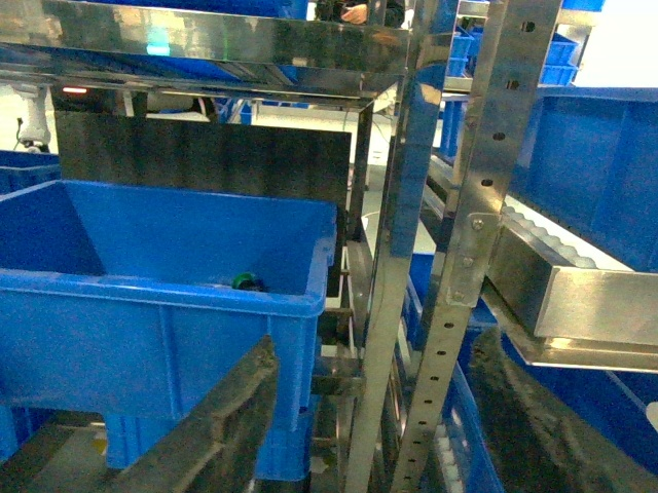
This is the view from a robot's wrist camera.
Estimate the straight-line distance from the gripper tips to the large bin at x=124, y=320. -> About 34.3 centimeters straight-line.
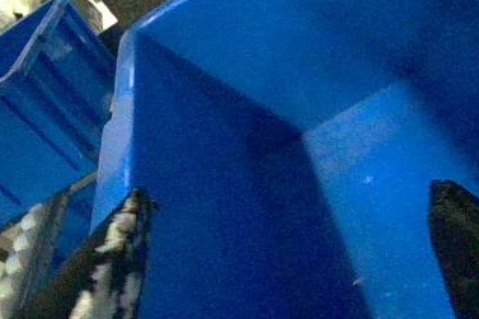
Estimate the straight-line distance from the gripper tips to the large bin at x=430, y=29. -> About 34.8 centimeters straight-line.
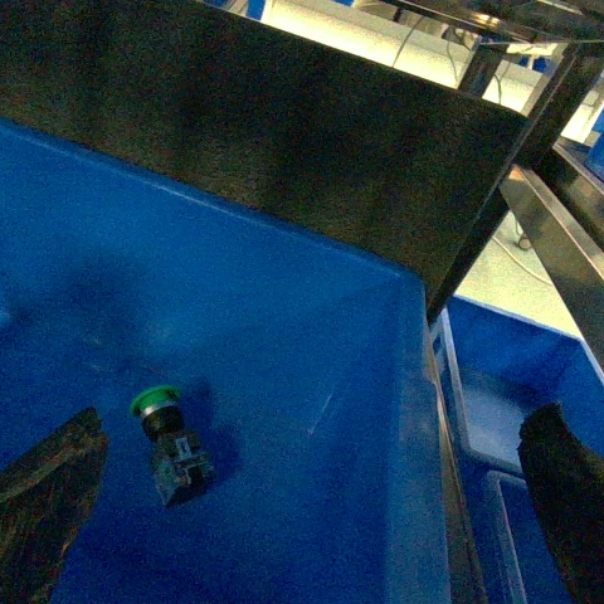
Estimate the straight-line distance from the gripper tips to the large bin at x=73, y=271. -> About 33.2 centimeters straight-line.
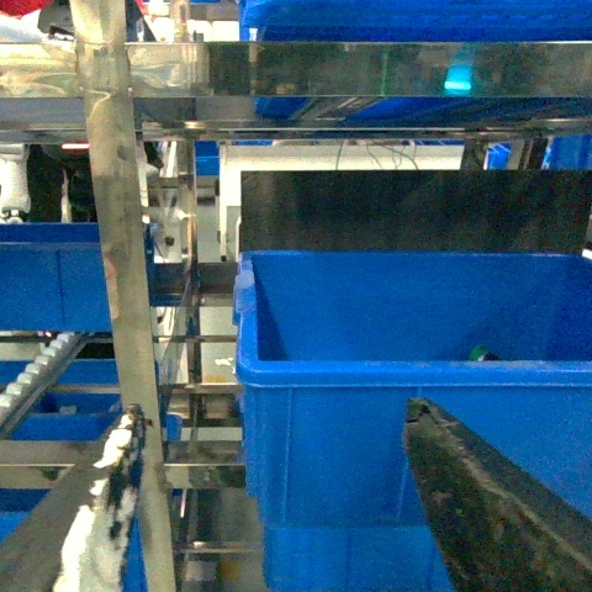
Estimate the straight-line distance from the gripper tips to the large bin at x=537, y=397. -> About 35.9 centimeters straight-line.
